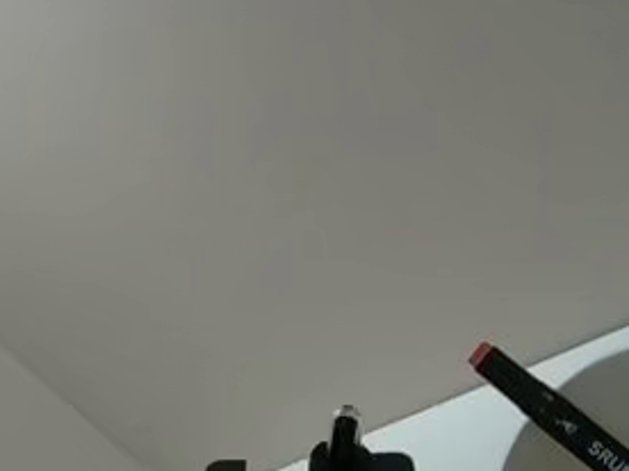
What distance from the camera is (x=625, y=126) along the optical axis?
0.517 m

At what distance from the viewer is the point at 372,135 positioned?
0.600m

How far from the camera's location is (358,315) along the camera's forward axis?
0.721 m

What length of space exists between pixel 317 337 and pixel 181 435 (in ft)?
0.961

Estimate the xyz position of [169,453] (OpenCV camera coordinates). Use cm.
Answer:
(-16.5, 24.9, 102.0)

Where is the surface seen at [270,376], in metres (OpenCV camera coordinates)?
(-0.041, 0.130, 0.828)

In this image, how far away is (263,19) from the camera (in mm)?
576

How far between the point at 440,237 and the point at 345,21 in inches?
6.74

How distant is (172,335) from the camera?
855mm

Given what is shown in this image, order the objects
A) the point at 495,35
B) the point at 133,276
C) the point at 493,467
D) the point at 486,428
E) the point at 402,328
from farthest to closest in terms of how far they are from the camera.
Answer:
the point at 133,276, the point at 402,328, the point at 486,428, the point at 493,467, the point at 495,35

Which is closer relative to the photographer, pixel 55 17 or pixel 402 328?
pixel 55 17

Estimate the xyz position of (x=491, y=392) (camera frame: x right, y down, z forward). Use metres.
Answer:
(0.135, 0.120, 0.694)

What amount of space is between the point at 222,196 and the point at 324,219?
87 mm

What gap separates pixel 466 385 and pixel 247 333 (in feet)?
0.656

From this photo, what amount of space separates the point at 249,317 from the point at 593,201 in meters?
0.334

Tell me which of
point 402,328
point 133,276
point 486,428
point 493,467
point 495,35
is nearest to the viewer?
point 495,35

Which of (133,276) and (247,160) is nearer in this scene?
(247,160)

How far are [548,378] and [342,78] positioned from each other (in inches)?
10.16

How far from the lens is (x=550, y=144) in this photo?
1.792ft

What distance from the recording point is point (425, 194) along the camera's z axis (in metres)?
0.613

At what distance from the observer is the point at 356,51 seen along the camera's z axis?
1.843 ft

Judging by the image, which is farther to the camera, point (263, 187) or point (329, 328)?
point (329, 328)

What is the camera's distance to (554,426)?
361mm
